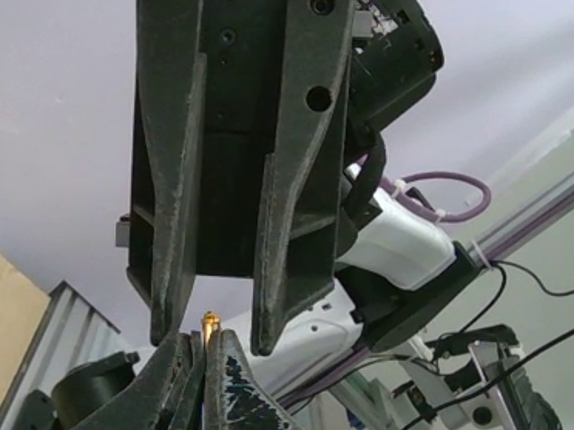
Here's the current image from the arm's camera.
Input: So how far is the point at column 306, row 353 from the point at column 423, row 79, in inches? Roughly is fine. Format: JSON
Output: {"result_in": 12}
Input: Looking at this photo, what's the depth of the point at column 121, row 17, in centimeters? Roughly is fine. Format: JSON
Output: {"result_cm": 69}
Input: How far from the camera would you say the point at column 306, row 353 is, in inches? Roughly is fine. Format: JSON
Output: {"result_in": 22}
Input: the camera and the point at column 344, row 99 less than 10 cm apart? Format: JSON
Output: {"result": false}
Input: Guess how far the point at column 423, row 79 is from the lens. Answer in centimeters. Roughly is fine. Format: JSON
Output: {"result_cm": 32}
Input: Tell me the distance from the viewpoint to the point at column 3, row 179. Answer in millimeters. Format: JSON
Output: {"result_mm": 746}
